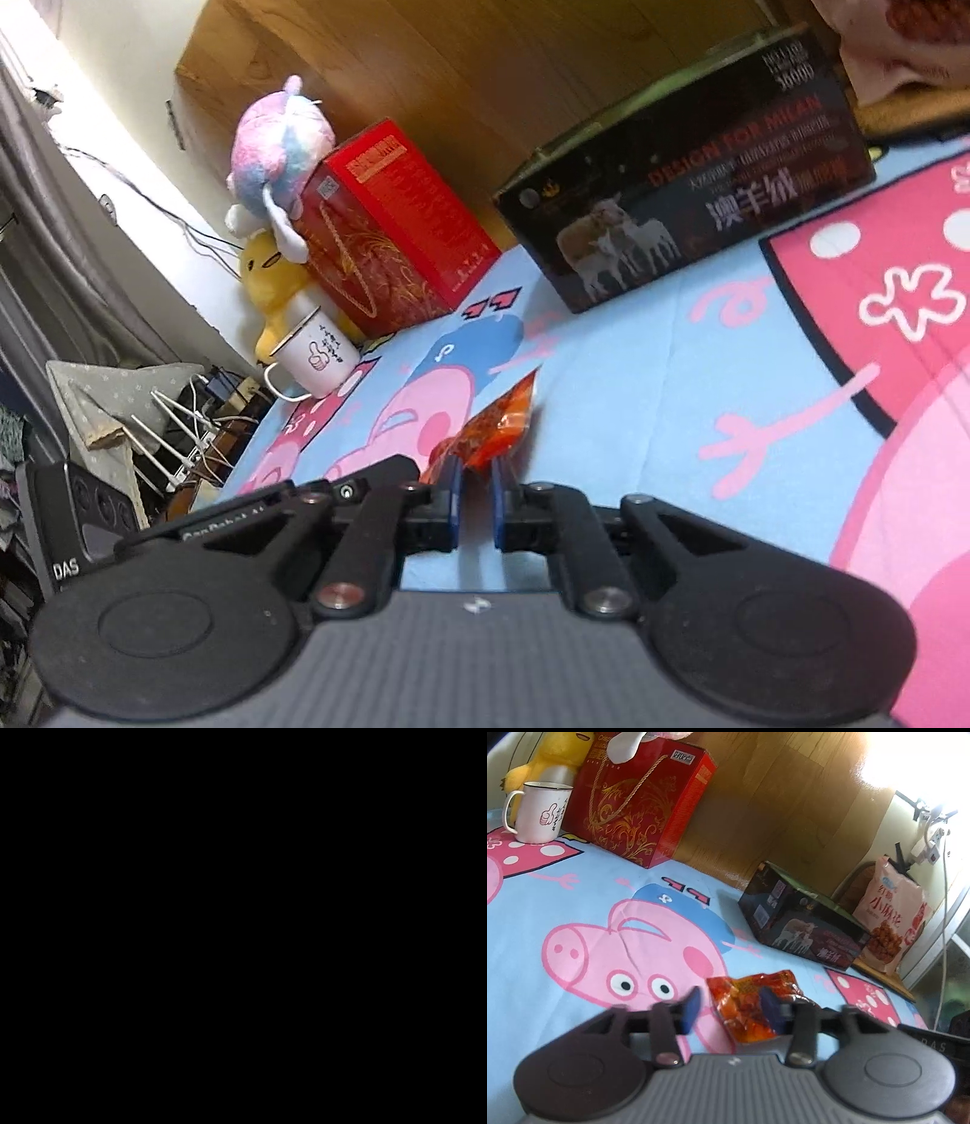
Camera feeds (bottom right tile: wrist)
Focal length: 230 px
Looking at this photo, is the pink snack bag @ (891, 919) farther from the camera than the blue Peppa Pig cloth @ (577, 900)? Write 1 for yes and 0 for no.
1
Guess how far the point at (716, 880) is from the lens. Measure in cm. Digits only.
40.8
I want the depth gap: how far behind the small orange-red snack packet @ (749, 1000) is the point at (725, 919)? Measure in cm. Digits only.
12.5
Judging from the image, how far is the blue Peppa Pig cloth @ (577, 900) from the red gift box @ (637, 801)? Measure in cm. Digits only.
18.3
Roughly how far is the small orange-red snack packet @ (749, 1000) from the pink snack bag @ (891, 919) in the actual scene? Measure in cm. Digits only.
43.6
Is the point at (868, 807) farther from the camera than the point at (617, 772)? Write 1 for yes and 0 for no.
1
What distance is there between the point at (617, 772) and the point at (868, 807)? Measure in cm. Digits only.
47.5
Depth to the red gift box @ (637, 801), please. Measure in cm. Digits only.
25.9
